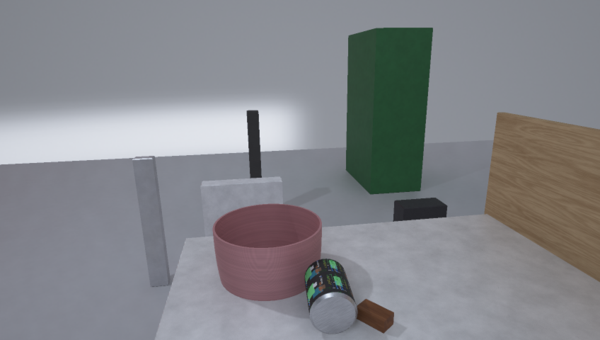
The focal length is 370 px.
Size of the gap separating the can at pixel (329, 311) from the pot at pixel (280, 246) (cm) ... 0.6 cm
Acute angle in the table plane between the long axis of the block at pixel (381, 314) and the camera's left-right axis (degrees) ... 44°
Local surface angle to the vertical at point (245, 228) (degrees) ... 3°
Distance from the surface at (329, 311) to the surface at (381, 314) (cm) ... 8.8 cm
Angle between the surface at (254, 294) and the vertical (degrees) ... 7°
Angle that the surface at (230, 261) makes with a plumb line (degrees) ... 2°
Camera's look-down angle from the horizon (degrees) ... 16°
